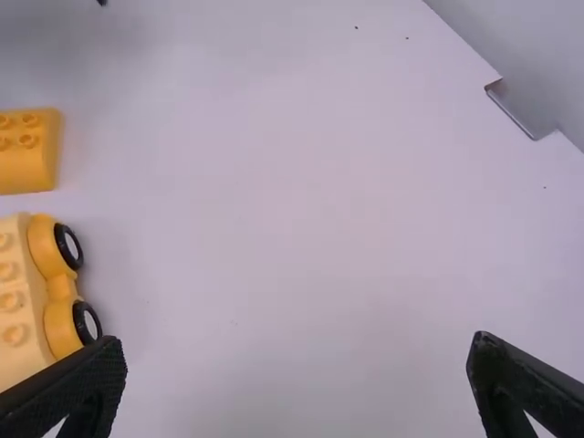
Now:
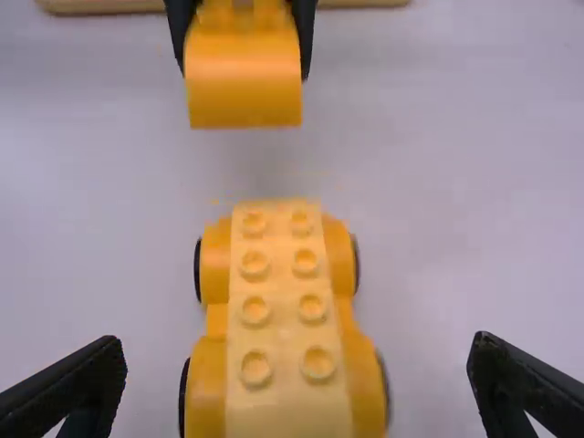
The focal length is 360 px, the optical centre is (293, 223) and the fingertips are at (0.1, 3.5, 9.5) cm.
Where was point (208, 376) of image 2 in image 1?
out of view
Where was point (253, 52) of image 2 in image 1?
out of view
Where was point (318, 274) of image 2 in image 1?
[16, 275]
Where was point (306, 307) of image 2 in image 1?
[4, 302]
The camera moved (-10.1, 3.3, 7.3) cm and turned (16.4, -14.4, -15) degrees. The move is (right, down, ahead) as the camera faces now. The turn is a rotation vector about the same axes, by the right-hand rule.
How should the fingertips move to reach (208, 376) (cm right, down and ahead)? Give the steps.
Match in image 1: out of view, so can't triangulate
Depth by eye ≈ 9.5 cm
Right of the camera = (x − centre x) × depth / focal length = (208 − 293) × 9.5 / 360 = -2.2 cm
Down from the camera = (y − centre y) × depth / focal length = (376 − 223) × 9.5 / 360 = 4.0 cm
From the fingertips = (right, down, depth) − fingertips = (-2.2, 4.0, 9.5) − (0.1, 3.5, 9.5) = (-2.3, 0.5, 0.0) cm
Between the fingers? maybe
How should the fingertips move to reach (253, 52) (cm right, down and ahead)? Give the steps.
Match in image 1: out of view, so can't triangulate
Depth by eye ≈ 9.9 cm
Right of the camera = (x − centre x) × depth / focal length = (253 − 293) × 9.9 / 360 = -1.1 cm
Down from the camera = (y − centre y) × depth / focal length = (52 − 223) × 9.9 / 360 = -4.7 cm
From the fingertips = (right, down, depth) − fingertips = (-1.1, -4.7, 9.9) − (0.1, 3.5, 9.5) = (-1.2, -8.2, 0.4) cm
Between the fingers? no
